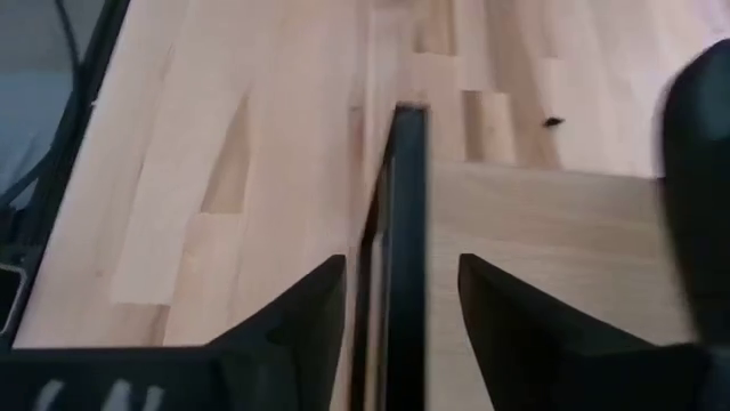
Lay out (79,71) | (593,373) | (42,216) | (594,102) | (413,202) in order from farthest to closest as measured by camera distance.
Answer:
(594,102) → (79,71) → (42,216) → (413,202) → (593,373)

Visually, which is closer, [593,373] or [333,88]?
[593,373]

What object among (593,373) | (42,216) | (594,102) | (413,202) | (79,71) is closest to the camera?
(593,373)

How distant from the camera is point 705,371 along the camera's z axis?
0.119ft

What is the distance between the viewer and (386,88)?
1.132 ft

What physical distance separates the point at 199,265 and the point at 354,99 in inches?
7.52

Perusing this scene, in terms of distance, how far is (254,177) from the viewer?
302 millimetres

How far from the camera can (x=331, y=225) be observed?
294 mm

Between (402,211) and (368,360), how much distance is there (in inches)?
7.42

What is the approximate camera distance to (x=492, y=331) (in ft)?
0.270

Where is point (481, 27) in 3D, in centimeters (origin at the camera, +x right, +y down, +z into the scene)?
(11.3, -18.5, 38.2)

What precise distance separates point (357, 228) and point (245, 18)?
0.239 meters

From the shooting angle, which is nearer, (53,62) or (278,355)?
(278,355)

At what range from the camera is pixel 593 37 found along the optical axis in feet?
1.286

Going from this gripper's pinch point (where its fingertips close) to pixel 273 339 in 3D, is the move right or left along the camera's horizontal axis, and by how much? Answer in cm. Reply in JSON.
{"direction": "left", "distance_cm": 2.7}

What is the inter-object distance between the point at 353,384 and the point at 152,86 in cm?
30.0

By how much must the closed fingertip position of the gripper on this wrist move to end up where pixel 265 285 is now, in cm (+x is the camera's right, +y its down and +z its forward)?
(-9.0, 4.0, 16.4)

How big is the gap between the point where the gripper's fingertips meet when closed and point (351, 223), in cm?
18.9

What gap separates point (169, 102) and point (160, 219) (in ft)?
0.354

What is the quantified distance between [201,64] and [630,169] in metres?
0.406

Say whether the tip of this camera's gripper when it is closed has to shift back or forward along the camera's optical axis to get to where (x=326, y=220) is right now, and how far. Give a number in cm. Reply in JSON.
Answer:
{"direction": "forward", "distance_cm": 18.6}

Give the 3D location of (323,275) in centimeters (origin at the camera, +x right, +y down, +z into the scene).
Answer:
(-1.2, 1.7, 9.0)

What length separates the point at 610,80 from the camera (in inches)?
14.69

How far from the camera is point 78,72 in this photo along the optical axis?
1.045ft

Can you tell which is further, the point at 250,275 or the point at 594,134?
the point at 594,134

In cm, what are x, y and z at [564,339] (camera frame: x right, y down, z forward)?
(3.1, 2.2, 6.0)

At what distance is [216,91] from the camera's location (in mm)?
327
